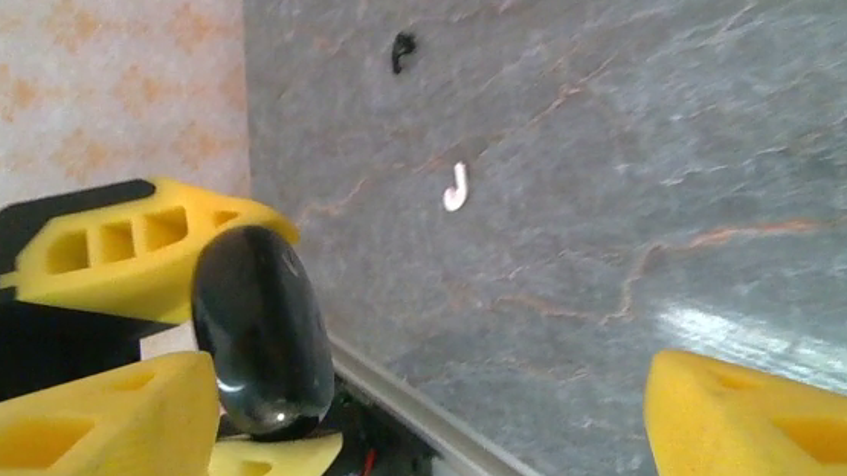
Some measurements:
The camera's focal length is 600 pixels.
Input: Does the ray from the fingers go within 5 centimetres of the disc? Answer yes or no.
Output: yes
